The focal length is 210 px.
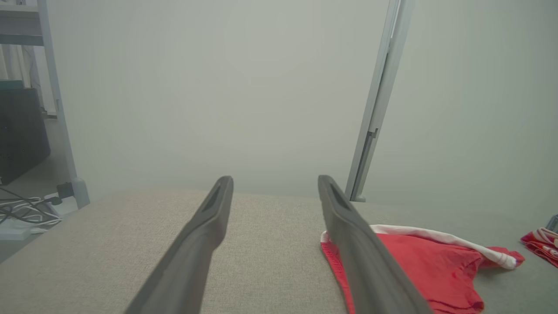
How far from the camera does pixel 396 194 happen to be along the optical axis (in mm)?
837

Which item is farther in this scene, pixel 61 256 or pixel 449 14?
pixel 449 14

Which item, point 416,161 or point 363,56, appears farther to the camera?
point 416,161

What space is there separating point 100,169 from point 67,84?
27.7 centimetres

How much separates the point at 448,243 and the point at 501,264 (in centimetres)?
6.4

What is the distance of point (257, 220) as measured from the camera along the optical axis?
38.4 cm

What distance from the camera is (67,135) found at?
0.665 metres

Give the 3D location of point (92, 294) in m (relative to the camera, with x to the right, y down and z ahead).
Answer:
(-0.205, 0.142, 0.226)

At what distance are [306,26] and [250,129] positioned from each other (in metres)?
0.345

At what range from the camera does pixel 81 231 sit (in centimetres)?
32.3

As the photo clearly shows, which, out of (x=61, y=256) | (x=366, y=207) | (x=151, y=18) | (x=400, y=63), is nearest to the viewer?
(x=61, y=256)

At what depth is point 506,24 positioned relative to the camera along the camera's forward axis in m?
0.624

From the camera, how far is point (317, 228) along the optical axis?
379 millimetres

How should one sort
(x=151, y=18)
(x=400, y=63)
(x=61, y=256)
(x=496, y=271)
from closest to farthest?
(x=61, y=256) → (x=496, y=271) → (x=151, y=18) → (x=400, y=63)

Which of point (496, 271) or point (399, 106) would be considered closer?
point (496, 271)

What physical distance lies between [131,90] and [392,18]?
2.674 feet

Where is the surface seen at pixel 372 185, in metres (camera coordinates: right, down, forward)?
(0.362, 0.072, 0.821)

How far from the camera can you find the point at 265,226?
370 mm

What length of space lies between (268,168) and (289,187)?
10.7 cm

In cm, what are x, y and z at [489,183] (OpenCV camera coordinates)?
(84.4, 7.0, 82.4)

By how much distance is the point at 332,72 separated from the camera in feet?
2.183

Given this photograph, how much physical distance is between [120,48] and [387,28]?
78.4 cm

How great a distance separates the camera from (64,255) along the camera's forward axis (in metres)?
0.275
